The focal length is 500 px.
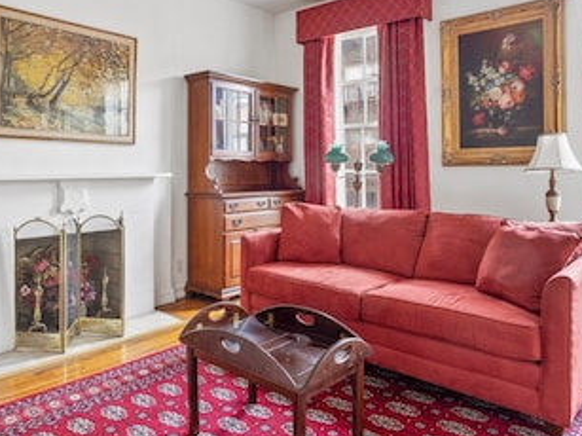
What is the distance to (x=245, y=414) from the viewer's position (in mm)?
2418

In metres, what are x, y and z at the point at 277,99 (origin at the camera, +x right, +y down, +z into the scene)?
(-0.13, -1.17, 4.75)

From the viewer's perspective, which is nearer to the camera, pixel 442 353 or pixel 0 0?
pixel 442 353

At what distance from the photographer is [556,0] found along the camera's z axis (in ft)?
10.8

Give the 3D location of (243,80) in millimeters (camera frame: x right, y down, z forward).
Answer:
(-429, -1248, 4351)

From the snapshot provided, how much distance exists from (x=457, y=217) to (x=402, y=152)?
1114mm

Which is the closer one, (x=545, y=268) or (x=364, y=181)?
(x=545, y=268)

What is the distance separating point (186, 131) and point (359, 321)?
241 centimetres

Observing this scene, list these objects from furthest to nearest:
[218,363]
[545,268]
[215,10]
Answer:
[215,10], [545,268], [218,363]

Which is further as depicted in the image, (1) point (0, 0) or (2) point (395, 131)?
(2) point (395, 131)

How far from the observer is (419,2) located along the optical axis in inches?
149

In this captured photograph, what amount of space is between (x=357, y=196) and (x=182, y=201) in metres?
1.59

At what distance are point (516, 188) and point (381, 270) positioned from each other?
3.96ft

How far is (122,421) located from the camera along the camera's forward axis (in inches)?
91.9

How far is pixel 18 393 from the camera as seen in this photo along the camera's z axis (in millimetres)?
2625

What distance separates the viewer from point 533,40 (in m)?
3.41

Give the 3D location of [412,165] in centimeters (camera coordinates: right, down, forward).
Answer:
(98, -44, 405)

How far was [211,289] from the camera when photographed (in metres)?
4.27

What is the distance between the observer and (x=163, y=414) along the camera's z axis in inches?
94.7

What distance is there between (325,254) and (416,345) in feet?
3.43

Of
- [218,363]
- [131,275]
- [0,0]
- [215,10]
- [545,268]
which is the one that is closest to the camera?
[218,363]

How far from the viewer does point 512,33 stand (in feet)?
11.4

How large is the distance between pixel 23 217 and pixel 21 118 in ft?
2.15
